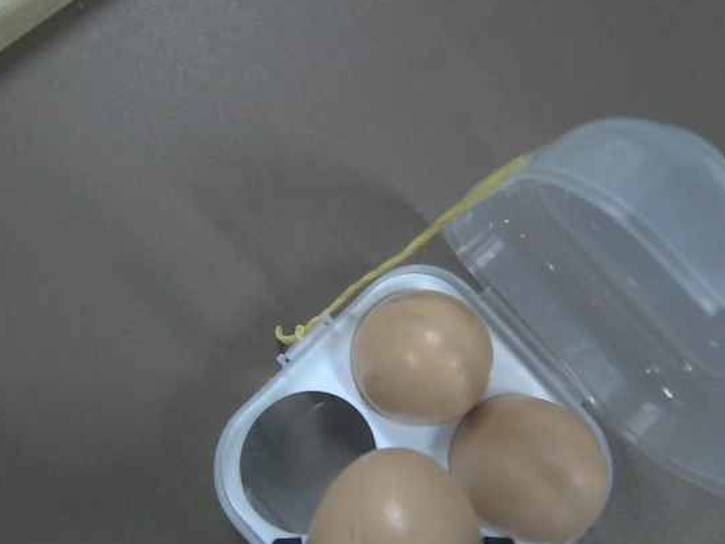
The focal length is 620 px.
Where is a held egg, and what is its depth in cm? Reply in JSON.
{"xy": [393, 504], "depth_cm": 14.0}
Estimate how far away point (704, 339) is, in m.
0.180
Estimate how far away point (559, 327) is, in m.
0.203
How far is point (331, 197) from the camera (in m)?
0.240
